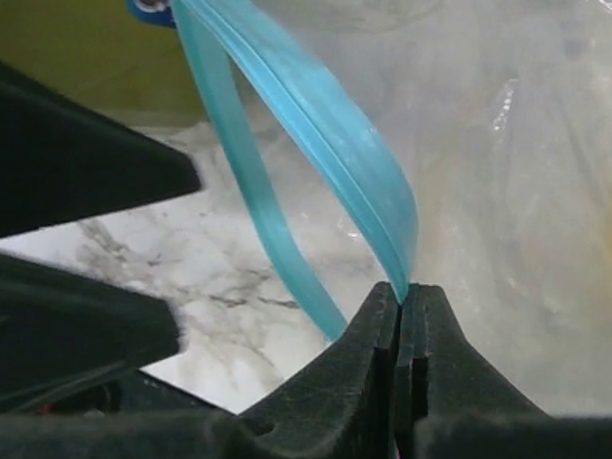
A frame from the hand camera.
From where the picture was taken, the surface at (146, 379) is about 48 centimeters away.
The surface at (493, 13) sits 30 centimeters from the camera.
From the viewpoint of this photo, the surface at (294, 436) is 7 centimeters away.
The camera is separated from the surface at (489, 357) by 31 centimeters.
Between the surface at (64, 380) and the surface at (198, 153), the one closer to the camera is the surface at (64, 380).
